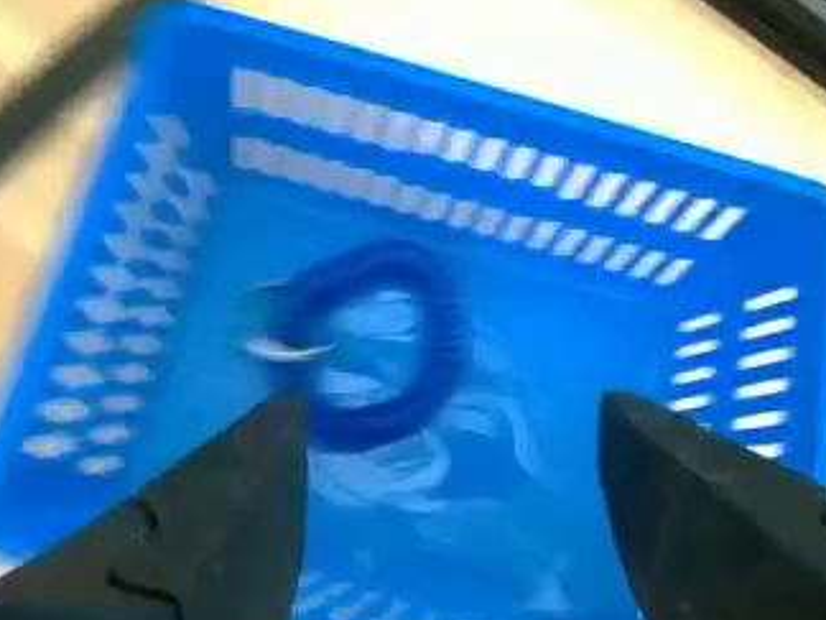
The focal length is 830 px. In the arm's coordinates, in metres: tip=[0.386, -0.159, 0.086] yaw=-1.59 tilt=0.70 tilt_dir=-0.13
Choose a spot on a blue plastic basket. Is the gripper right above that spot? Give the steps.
Blue plastic basket: at (416, 343)
Going straight down, the gripper lands at: (396, 495)
Error right in the image ≈ 0.005 m
Error up in the image ≈ 0.038 m
Image right, in the arm's axes = (cos(yaw), sin(yaw)) = (cos(-1.59), sin(-1.59)) = (-0.019, -1.000)
Image up, in the arm's axes = (-sin(yaw), cos(yaw)) = (1.000, -0.019)
Move = error right * image right + error up * image up = 0.005 * (-0.019, -1.000) + 0.038 * (1.000, -0.019) = (0.038, -0.006) m
Goal = tip + move = (0.386, -0.159) + (0.038, -0.006) = (0.424, -0.165) m
Length of the move = sqrt(0.038^2 + (-0.006)^2) = 0.038 m
Lined up (within 0.02 m)? 0.038 >= 0.02, so no
